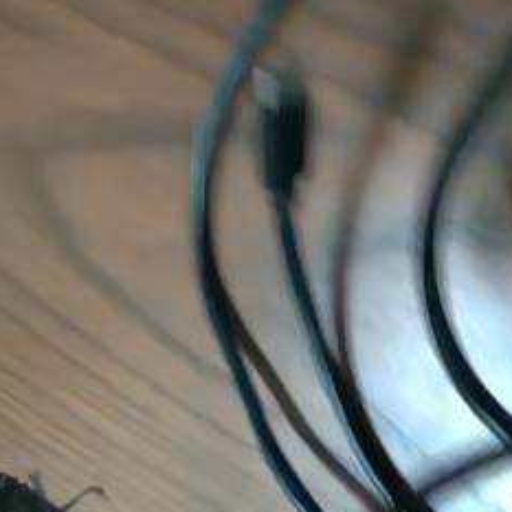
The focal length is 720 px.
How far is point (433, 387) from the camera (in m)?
0.164
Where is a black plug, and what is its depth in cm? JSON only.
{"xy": [280, 93], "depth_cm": 16.7}
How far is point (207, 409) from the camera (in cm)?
20.1
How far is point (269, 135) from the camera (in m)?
0.166
